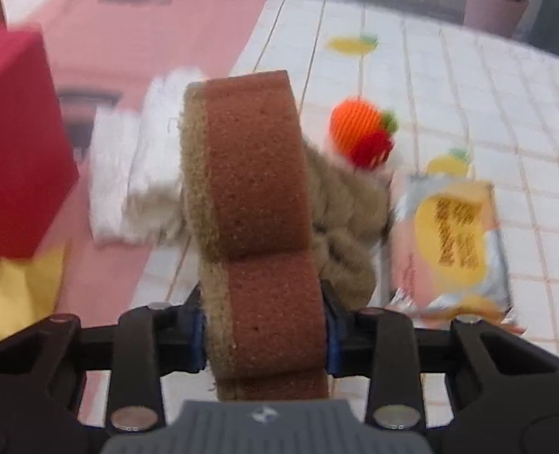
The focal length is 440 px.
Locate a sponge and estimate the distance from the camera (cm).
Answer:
[253, 223], 10.4 cm

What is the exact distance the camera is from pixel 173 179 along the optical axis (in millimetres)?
239

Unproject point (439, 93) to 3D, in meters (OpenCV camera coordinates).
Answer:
(0.156, -0.126, 0.398)

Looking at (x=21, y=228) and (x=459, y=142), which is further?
(x=459, y=142)

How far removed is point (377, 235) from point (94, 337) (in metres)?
0.21

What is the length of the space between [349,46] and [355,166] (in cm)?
18.7

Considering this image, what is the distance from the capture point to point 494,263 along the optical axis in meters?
0.25

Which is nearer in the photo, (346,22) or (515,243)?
(515,243)

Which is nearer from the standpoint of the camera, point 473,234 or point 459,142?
point 473,234

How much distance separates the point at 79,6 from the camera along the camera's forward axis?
464 millimetres

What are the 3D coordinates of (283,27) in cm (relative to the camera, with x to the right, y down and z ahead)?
(0.5, -21.6, 45.3)

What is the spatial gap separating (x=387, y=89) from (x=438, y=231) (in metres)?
0.18

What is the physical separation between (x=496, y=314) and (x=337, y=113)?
0.593ft

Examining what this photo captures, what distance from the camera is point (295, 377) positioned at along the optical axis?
0.10m

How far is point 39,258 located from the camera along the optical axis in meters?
0.25

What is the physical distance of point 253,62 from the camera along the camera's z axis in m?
0.40

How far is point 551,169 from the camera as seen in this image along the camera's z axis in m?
0.34

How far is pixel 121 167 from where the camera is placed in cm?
27.9
